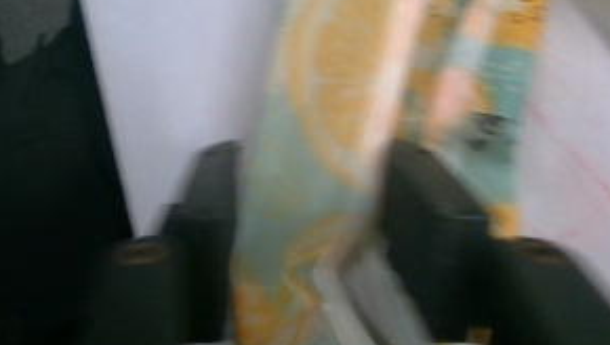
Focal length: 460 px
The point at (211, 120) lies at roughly 0.12 m from the camera.
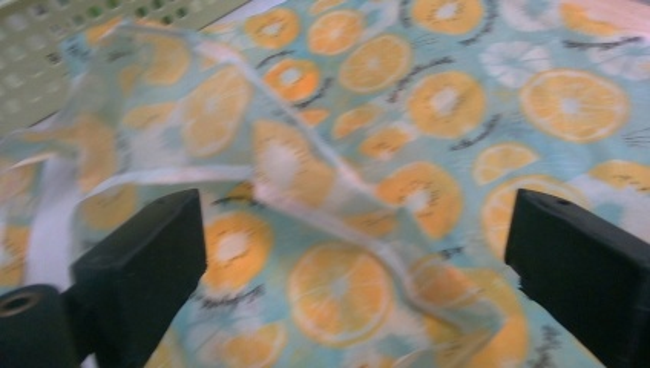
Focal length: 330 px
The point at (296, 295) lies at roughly 0.17 m from the camera.
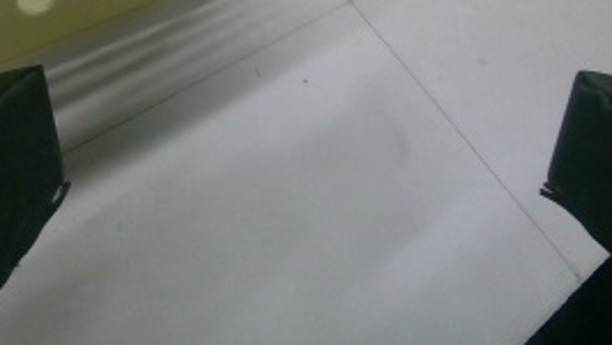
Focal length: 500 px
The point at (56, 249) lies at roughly 0.12 m from the camera.
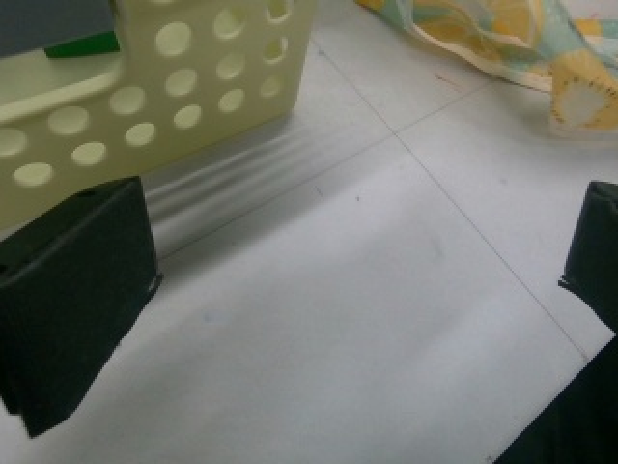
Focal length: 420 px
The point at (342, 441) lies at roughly 0.12 m from the camera.
